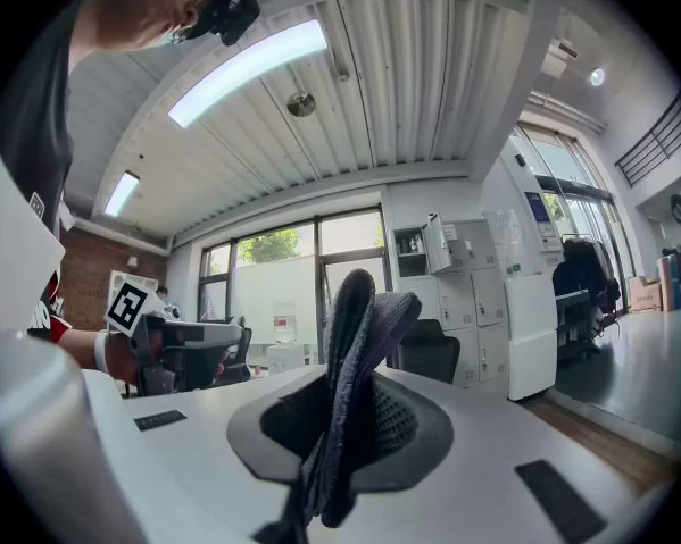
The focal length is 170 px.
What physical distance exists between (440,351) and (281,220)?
8.776ft

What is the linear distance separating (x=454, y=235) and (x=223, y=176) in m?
2.864

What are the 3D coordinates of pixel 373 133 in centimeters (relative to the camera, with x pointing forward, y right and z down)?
(161.5, 35.6, -153.7)

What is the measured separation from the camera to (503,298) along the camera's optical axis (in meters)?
1.107

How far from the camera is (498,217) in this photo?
164.9cm

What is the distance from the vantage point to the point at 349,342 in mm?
90

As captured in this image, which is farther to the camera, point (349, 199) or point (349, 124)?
point (349, 199)

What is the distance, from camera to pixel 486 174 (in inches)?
67.00

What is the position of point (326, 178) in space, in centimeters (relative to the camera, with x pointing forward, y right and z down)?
(224.8, -19.1, -129.6)

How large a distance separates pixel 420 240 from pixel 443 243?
37.6 centimetres

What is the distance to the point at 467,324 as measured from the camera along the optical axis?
1.146 metres

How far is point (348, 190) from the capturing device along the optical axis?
2.244 meters

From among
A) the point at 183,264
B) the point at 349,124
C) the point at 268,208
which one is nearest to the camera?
the point at 349,124

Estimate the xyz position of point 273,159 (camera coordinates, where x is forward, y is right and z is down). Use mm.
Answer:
(1890, -838, -1413)

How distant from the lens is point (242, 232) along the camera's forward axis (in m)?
2.848

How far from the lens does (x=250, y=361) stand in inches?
94.00

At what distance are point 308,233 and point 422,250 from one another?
1.747 meters

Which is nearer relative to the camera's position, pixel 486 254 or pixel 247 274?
pixel 486 254

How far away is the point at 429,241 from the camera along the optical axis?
1339 mm

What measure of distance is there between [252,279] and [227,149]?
1.951 m

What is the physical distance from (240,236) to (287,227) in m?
1.023

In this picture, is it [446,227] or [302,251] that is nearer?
[446,227]

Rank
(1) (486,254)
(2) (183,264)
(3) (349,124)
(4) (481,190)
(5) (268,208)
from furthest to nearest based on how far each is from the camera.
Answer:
1. (2) (183,264)
2. (5) (268,208)
3. (4) (481,190)
4. (3) (349,124)
5. (1) (486,254)
